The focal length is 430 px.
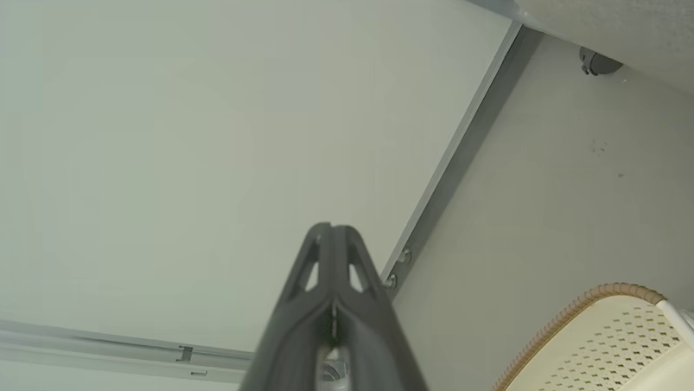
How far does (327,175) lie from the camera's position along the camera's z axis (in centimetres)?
85.0

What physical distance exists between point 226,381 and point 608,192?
0.856m

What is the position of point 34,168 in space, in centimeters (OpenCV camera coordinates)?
(-58.0, -5.1, 74.1)

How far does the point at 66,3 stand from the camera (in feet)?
2.026

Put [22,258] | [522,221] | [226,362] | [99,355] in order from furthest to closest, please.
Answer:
1. [226,362]
2. [99,355]
3. [22,258]
4. [522,221]

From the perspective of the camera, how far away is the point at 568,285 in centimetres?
61.5

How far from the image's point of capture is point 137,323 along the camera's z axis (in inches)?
38.50

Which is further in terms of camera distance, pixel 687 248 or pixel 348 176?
pixel 348 176

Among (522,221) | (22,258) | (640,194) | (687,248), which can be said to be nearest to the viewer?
(687,248)

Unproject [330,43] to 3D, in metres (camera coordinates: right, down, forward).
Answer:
(-0.028, -0.256, 0.719)

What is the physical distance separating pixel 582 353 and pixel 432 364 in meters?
0.456

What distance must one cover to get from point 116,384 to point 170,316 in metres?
0.182

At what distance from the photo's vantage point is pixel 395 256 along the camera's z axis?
99.2 cm

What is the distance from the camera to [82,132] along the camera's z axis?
0.724 metres

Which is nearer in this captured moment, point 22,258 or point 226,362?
point 22,258

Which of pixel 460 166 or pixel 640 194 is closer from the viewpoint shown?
pixel 640 194

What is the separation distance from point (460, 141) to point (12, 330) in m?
1.100

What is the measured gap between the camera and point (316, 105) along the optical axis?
2.528 feet

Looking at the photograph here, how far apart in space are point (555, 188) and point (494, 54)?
0.869 feet

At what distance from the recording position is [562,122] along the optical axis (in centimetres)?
69.2

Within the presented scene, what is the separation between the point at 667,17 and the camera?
0.230m

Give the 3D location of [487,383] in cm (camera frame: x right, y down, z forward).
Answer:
(23.5, 31.6, 72.0)

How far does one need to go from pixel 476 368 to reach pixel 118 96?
30.77 inches
